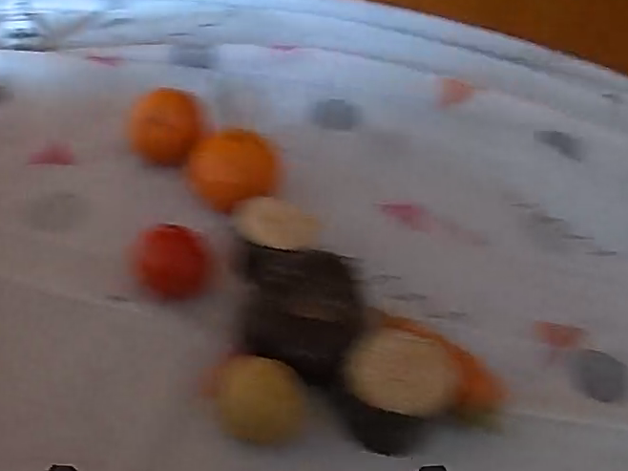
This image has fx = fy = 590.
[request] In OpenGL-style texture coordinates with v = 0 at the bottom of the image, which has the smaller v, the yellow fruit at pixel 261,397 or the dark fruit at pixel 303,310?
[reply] The yellow fruit
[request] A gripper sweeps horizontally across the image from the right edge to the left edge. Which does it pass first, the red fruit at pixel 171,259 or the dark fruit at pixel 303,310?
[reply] The dark fruit
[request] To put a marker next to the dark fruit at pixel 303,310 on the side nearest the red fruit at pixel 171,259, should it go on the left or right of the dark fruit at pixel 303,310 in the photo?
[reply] Left
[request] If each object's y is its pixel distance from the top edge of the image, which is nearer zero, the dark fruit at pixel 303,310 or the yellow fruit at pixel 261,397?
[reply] The dark fruit
